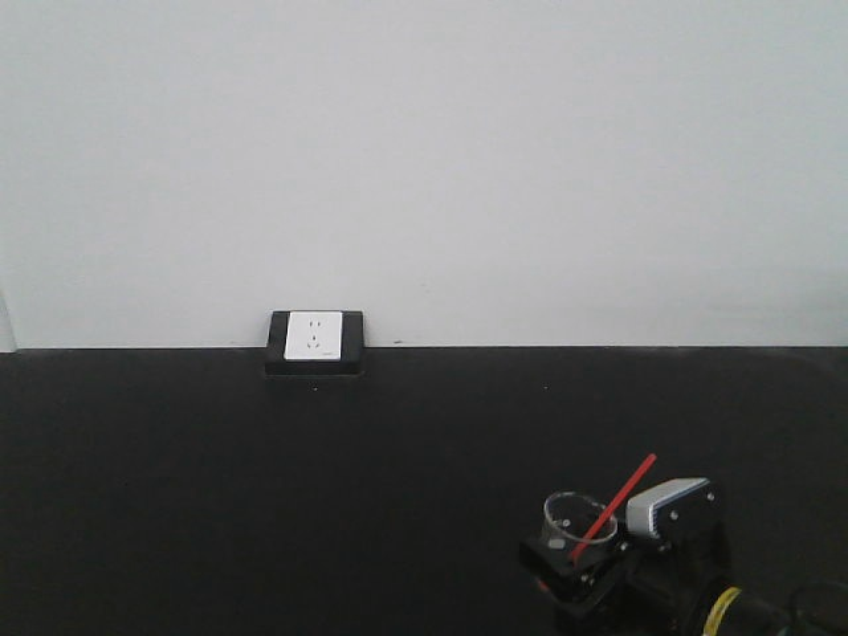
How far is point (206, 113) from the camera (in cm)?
94.2
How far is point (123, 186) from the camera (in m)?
0.986
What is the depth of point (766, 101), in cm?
94.2
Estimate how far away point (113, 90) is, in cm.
92.3
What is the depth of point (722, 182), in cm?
99.4
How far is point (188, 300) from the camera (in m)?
1.061
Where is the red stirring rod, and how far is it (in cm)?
(619, 498), 55.6 cm
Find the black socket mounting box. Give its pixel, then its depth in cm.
(353, 362), 101.7 cm
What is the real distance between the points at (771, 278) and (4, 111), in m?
1.189
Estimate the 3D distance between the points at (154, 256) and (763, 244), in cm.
96.5
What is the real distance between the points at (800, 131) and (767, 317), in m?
0.304
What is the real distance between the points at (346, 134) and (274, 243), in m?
0.203
